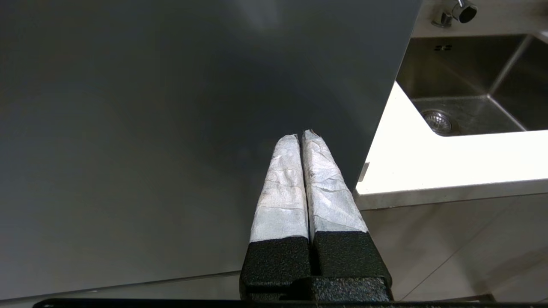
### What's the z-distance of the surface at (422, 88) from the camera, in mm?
It's roughly 891 mm from the lens.

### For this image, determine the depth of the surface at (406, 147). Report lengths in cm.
Roughly 44.3 cm from the viewpoint.

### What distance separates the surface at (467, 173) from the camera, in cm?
40.8 cm from the camera.

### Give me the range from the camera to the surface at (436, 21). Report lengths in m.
The depth is 0.777 m.

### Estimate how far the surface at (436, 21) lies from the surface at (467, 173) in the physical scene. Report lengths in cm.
Somewhere around 57.7 cm.

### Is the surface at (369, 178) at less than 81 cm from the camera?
Yes

